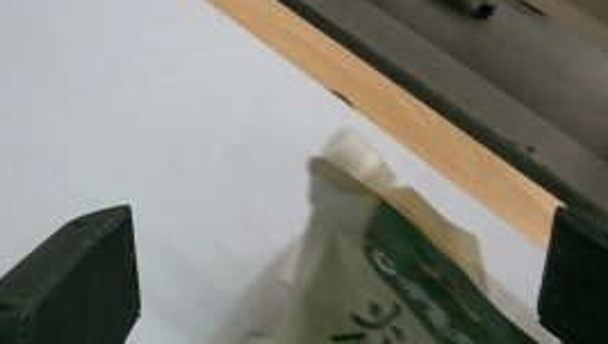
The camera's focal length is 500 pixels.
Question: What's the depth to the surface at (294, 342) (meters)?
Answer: I'd estimate 0.229 m.

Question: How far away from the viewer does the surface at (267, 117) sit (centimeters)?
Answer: Roughly 40.5 cm.

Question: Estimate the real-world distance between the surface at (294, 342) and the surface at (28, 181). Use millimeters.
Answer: About 207 mm.

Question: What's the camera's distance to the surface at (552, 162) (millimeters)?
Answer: Roughly 1455 mm.

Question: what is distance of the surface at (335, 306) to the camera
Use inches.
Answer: Looks like 8.6 in.

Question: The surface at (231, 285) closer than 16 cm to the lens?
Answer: no

